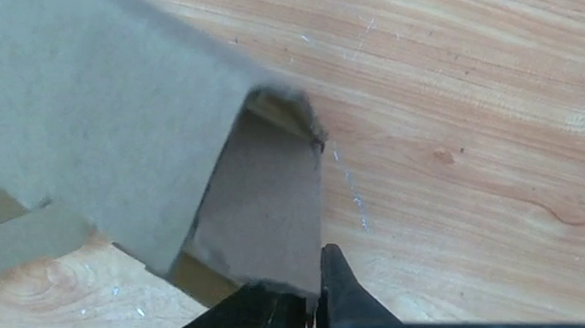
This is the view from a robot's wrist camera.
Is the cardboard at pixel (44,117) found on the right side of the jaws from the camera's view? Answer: No.
